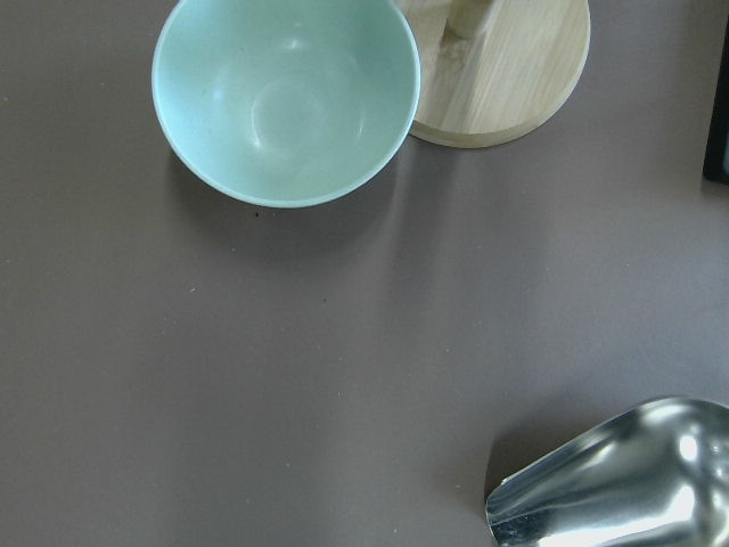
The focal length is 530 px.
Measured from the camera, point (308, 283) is 12.3 inches away.
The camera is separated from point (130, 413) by 12.0 inches.
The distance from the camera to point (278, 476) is 11.9 inches.
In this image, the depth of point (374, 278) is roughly 12.3 inches.
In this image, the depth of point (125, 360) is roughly 12.1 inches.
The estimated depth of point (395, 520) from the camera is 11.9 inches.
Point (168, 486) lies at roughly 11.8 inches from the camera.
